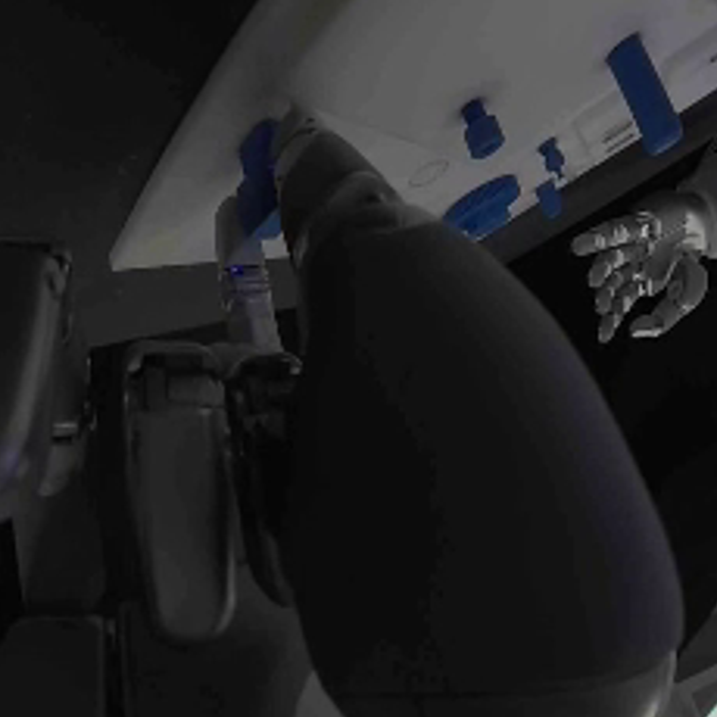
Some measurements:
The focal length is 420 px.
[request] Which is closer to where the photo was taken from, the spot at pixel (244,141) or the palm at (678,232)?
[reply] The spot at pixel (244,141).
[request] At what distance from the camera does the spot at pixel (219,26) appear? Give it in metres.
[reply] 0.088 metres.
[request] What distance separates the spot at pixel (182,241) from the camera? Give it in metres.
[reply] 0.171 metres.
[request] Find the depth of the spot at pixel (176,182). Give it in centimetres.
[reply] 13.0 centimetres.
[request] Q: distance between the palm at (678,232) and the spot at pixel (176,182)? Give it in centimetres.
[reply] 50.7 centimetres.
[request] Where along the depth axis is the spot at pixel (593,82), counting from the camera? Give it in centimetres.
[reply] 15.1 centimetres.
